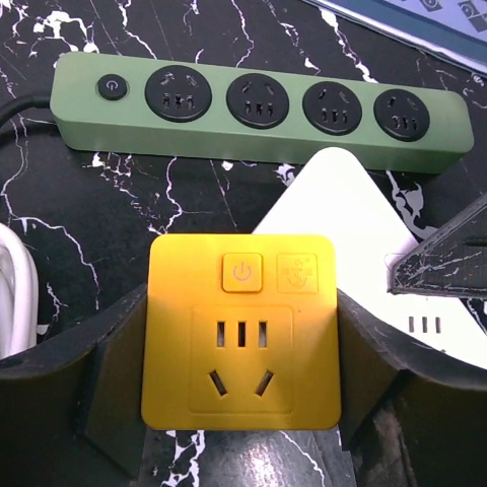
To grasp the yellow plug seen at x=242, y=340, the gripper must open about 2in.
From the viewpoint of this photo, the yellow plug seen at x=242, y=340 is 5in away.
